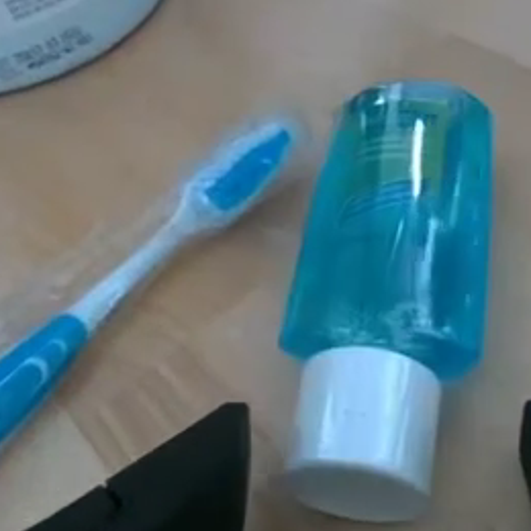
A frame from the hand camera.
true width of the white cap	2cm
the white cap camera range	9cm
